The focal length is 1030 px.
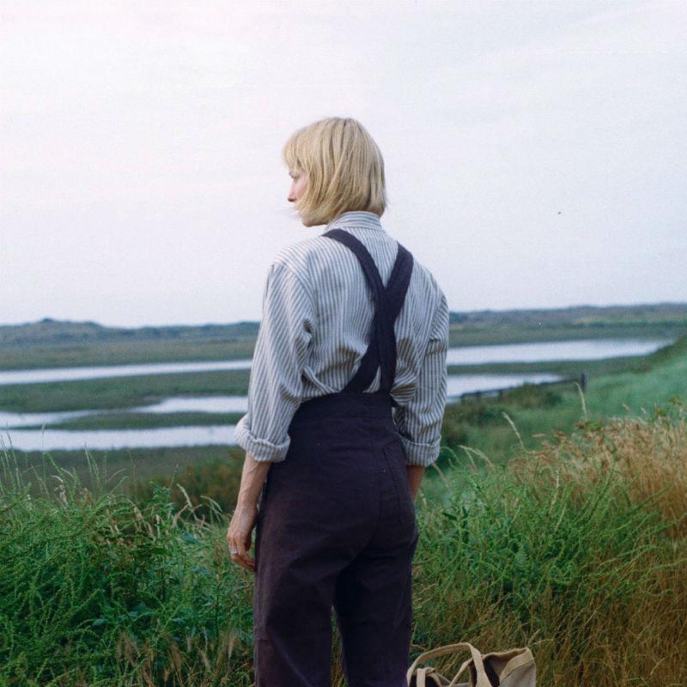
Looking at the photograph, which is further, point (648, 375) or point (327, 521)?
point (648, 375)

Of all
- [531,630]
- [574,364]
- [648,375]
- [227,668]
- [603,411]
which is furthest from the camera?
[574,364]

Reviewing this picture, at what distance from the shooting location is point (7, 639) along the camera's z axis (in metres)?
3.26

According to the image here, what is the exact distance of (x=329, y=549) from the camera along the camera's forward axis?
9.14ft

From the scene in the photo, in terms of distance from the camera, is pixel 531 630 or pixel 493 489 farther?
pixel 493 489

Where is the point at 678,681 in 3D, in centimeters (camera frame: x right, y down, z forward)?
(139, 141, 426)

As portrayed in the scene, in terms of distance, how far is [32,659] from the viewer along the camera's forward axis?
331 centimetres

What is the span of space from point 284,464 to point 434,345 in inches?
24.3

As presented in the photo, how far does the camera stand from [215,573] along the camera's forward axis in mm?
4008

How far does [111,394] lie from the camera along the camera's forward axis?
78.3ft

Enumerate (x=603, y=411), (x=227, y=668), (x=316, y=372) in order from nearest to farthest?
(x=316, y=372), (x=227, y=668), (x=603, y=411)

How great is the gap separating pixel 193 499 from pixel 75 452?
2.55 ft

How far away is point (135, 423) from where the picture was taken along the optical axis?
13.0m

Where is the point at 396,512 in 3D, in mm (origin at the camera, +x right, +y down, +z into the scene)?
(149, 473, 2863)

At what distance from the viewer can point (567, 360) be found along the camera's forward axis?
100.0 ft

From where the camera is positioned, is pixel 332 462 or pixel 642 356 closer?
pixel 332 462

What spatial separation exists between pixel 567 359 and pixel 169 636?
92.5 ft

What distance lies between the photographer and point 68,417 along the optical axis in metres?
8.07

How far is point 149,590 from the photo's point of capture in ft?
12.4

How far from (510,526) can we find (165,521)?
170 cm

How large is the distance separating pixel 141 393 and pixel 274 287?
17.1m

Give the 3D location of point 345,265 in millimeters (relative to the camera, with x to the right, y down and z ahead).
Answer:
(6, -212, 2768)

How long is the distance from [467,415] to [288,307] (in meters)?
12.3
